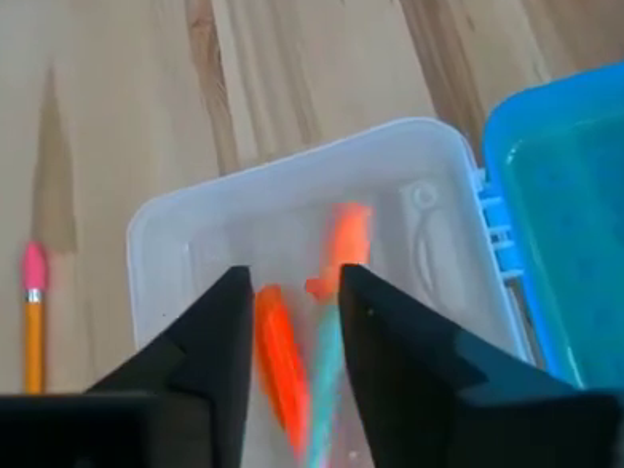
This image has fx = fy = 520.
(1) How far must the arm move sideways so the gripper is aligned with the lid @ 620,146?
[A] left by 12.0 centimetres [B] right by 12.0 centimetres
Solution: [B]
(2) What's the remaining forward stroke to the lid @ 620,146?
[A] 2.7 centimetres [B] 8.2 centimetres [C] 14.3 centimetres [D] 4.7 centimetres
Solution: [B]
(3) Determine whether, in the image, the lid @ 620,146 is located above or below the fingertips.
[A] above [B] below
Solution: [A]
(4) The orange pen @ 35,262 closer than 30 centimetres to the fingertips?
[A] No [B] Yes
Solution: [B]
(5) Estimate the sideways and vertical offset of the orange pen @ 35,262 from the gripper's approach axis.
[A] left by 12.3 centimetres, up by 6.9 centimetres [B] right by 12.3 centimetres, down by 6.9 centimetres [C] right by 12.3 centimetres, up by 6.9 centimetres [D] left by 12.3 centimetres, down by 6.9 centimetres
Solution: [D]
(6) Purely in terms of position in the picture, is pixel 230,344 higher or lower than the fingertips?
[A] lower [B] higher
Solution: [A]
